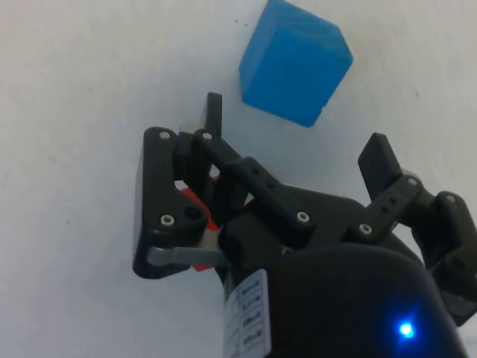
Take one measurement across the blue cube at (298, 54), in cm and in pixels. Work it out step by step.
Real size ~ 6.6 cm
Endpoints: (272, 113), (316, 16)
Apparent size = sqrt((316 - 272)**2 + (113 - 16)**2) = 107 px
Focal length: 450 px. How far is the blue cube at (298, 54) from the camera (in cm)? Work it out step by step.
Distance = focal length * real size / apparent size = 450 * 6.6 / 107 = 27.8 cm
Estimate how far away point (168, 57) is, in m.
0.304
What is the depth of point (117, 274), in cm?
44.5
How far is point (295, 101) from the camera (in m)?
0.269
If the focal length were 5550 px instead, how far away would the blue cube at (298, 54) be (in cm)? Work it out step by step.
Distance = focal length * real size / apparent size = 5550 * 6.6 / 107 = 342.3 cm
